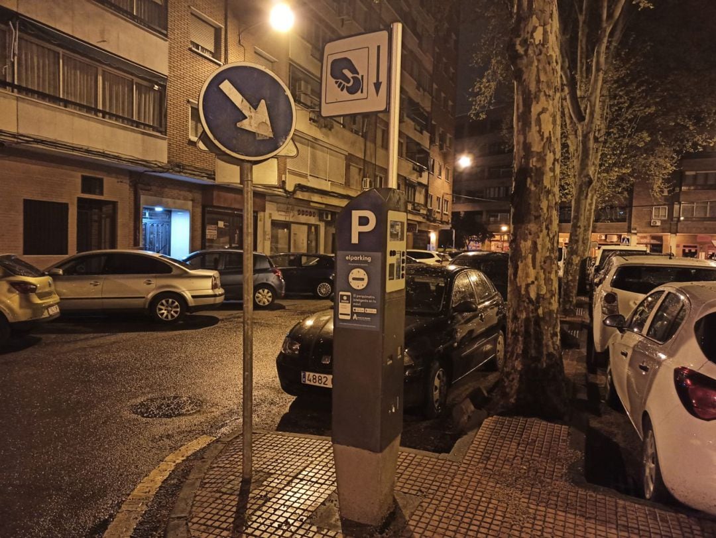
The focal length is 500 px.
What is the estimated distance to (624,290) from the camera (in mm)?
8148

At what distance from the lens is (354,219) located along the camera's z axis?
113 inches

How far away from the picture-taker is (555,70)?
5.27 metres

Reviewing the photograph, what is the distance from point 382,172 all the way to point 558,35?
2962 cm

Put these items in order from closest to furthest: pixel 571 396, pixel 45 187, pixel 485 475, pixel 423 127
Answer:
pixel 485 475, pixel 571 396, pixel 45 187, pixel 423 127

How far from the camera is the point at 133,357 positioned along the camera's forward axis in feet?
24.7

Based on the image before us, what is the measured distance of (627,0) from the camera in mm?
13148

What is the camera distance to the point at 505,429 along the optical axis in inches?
181

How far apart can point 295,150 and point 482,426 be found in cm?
300

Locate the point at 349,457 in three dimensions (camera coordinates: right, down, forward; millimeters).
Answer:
(-54, 1129, 3002)

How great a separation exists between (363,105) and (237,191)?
1871cm

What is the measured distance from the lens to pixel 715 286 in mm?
4195

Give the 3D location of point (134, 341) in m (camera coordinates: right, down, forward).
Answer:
(-3.82, 1.25, 8.58)

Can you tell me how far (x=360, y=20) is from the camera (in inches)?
1102

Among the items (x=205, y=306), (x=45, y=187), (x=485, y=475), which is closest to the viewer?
(x=485, y=475)

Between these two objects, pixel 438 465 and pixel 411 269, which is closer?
pixel 438 465

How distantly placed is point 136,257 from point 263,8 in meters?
14.1

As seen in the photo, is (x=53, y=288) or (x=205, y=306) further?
(x=205, y=306)

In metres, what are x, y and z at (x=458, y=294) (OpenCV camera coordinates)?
(1.27, 0.32, 6.31)

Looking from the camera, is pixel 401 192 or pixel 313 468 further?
pixel 313 468

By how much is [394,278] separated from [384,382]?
0.60 meters

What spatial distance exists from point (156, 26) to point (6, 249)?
859 cm

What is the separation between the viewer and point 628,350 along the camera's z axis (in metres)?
4.86
